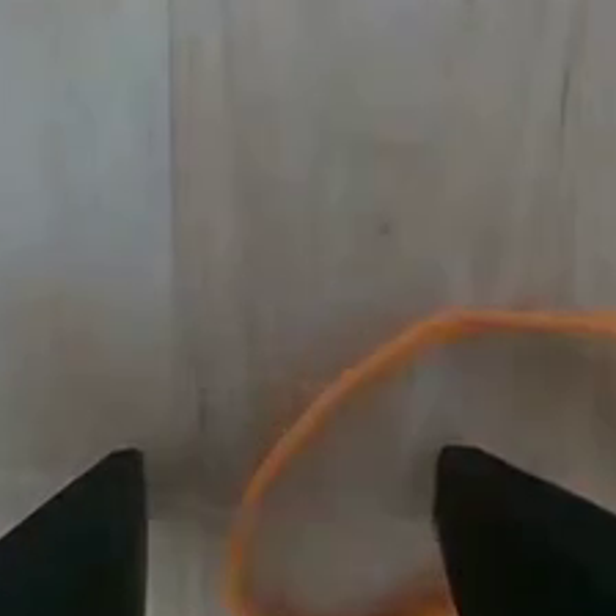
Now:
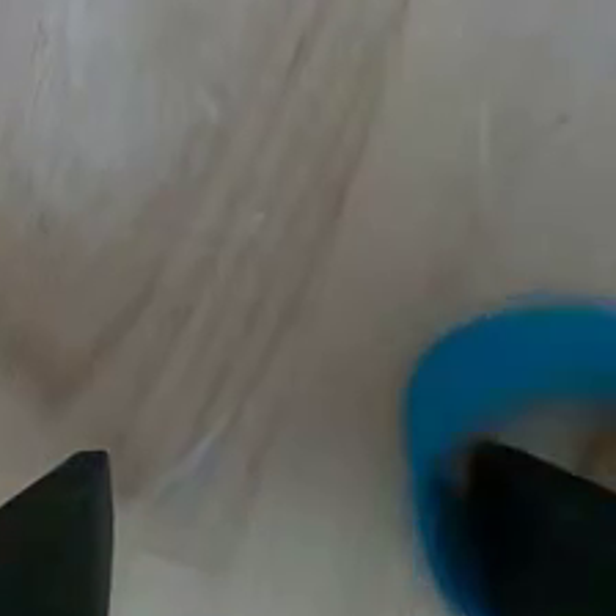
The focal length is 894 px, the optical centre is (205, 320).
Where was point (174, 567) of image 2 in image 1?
out of view
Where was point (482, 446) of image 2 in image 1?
on the gripper
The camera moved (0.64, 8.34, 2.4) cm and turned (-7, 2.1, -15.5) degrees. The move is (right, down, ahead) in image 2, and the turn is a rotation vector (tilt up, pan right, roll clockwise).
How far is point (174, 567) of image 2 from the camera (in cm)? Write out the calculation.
Match in image 1: out of view, so can't triangulate
Depth by eye ≈ 12.1 cm
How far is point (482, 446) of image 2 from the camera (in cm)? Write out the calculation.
Match in image 1: it moves with the camera, so can't triangulate
Depth by eye ≈ 10.8 cm
